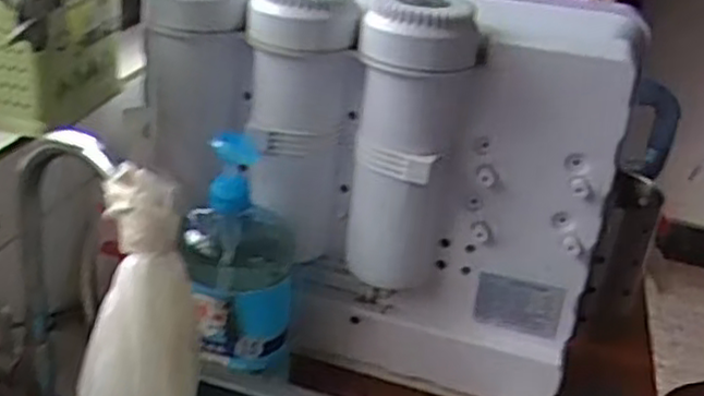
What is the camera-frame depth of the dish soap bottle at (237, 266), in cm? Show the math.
Edge pixels: (237, 132), (237, 370)
Actual size across the view ≈ 21.8 cm
Size in pixels = 370 - 132 = 238 px
Focal length ≈ 780 px
Distance = focal length × actual size / size in pixels = 780 × 21.8 / 238 = 71.4 cm
